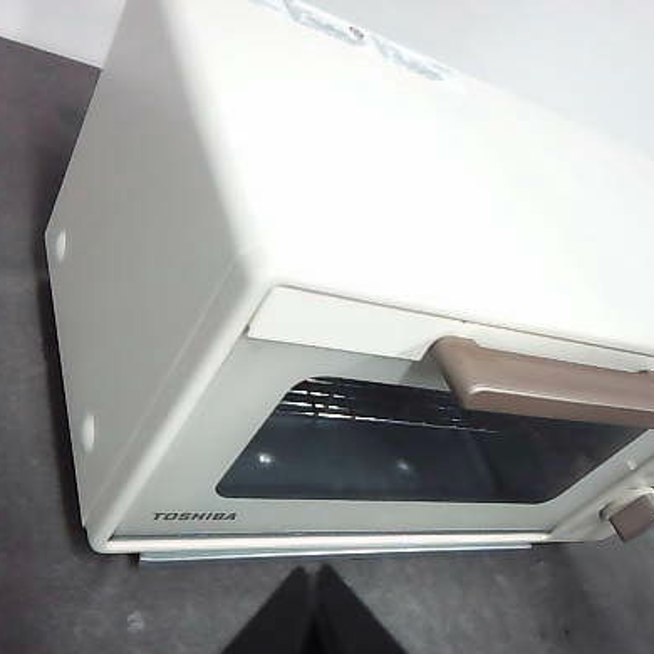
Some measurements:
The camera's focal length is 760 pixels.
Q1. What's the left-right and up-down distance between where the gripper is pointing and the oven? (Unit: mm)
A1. Move 31 mm to the right and 27 mm up.

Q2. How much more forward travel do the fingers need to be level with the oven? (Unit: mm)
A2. 169 mm from the fingertips.

